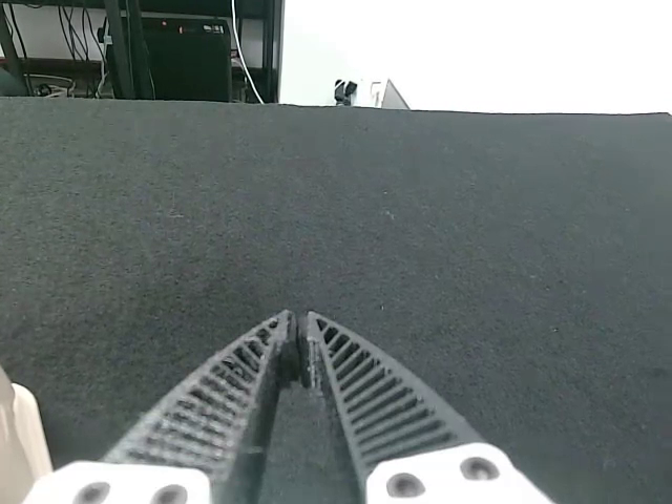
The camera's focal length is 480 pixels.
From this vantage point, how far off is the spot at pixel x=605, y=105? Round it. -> Its depth is about 107cm.
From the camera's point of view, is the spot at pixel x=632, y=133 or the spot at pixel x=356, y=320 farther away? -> The more distant is the spot at pixel x=632, y=133.
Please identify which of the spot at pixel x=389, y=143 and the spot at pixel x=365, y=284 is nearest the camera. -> The spot at pixel x=365, y=284, it seems.
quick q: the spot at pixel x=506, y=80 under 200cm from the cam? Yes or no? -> yes
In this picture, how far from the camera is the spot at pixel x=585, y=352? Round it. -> Around 29cm.
